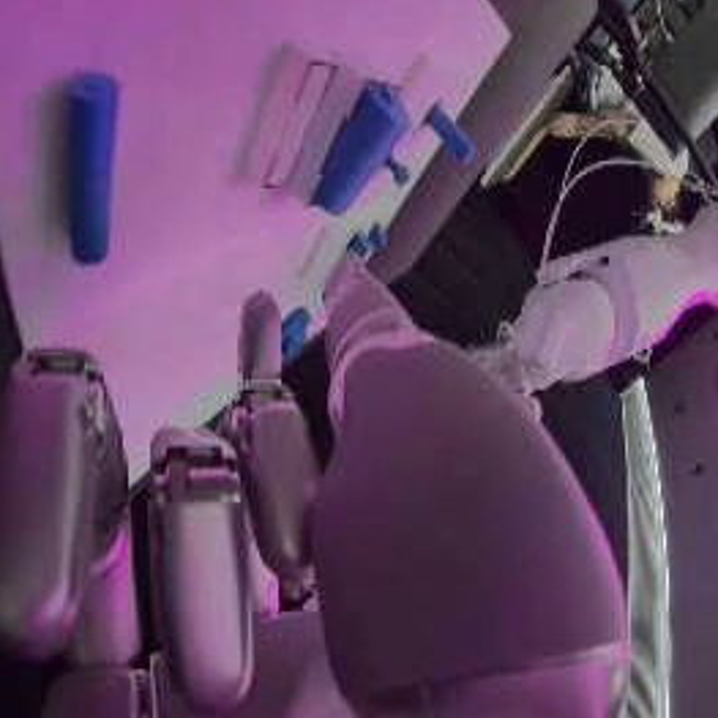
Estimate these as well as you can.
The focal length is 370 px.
From the surface at (304, 309) to the surface at (189, 165) it is 0.257 m.
Of the surface at (263, 1) and the surface at (304, 309), the one with the larger depth is the surface at (304, 309).
Along the camera's viewing axis, the surface at (530, 320) is 0.344 m out.
The camera's distance to the surface at (135, 192) is greater than its distance to the surface at (99, 156) by 0.037 m.
From the camera's viewpoint, the closer of the surface at (550, 301) and the surface at (189, 165) is the surface at (189, 165).
